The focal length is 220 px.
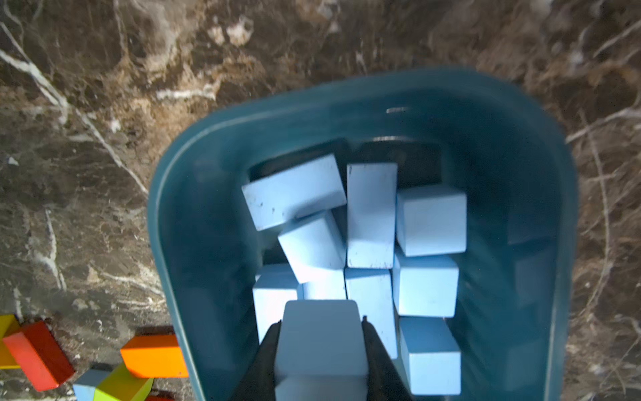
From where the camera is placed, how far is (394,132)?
0.13 meters

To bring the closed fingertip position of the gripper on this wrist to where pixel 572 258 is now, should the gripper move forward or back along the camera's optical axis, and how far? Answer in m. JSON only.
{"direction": "back", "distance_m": 0.017}

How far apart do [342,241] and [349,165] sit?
0.04m

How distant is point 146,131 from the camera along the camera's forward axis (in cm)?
15.8

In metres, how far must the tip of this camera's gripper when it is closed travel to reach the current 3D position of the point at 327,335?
0.02

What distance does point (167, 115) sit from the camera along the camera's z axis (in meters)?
0.15

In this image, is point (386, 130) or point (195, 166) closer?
point (195, 166)

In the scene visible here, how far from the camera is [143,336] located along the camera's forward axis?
0.656 feet

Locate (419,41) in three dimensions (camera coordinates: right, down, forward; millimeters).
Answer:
(57, -86, 125)

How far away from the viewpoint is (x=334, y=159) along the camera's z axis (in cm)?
12.9

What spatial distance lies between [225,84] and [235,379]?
17.2 centimetres

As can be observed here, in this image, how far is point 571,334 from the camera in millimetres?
154

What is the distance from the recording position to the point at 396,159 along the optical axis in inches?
5.41

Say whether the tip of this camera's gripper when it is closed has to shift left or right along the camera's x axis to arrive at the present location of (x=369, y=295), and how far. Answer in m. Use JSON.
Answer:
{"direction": "right", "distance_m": 0.033}

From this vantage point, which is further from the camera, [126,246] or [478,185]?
[126,246]

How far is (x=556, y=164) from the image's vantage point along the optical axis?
2.85 inches

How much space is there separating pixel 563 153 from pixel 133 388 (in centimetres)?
31.2

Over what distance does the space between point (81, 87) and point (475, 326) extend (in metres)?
0.30

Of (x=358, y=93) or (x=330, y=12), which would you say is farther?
(x=330, y=12)

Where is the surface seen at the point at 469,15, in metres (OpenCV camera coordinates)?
(0.081, -0.095, 0.120)

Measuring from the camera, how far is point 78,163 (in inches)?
6.71

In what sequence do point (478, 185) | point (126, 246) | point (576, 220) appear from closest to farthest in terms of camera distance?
point (576, 220) < point (478, 185) < point (126, 246)

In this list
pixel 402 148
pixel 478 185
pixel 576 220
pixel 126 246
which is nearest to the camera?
pixel 576 220

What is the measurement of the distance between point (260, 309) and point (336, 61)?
147 millimetres

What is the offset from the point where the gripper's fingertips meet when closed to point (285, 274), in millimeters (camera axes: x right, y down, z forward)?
(-22, -8, 54)

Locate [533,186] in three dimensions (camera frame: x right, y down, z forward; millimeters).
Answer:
(80, -7, 83)

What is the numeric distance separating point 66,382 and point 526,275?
0.40 meters
